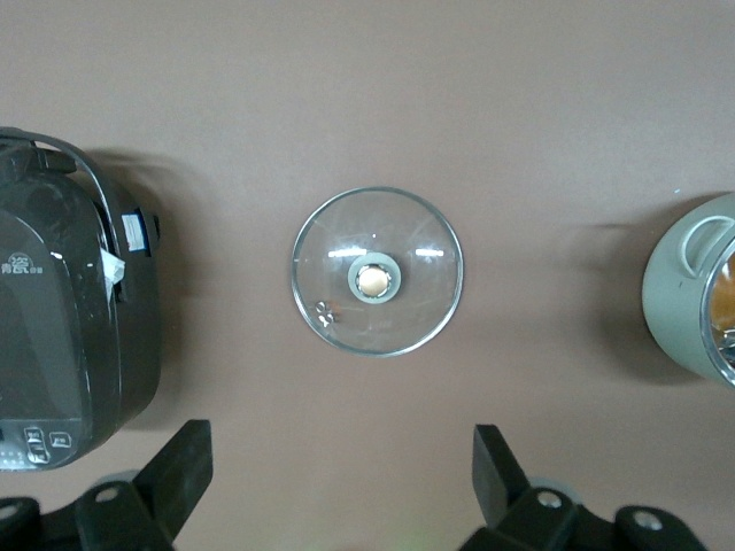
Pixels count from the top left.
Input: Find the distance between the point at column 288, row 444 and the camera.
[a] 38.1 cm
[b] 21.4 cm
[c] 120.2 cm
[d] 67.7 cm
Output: [d] 67.7 cm
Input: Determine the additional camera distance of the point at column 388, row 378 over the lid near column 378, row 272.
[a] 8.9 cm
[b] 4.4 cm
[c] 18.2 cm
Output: [a] 8.9 cm
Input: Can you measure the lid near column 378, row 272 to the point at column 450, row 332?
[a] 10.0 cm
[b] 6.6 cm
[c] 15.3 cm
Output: [c] 15.3 cm
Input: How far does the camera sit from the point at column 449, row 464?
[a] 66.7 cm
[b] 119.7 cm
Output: [a] 66.7 cm
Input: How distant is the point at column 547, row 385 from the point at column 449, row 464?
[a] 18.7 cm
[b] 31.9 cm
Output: [a] 18.7 cm
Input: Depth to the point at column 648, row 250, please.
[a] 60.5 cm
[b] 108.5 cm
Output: [a] 60.5 cm
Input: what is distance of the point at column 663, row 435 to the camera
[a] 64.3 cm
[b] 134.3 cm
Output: [a] 64.3 cm
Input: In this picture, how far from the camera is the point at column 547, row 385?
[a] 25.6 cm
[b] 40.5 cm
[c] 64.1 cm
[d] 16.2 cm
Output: [c] 64.1 cm
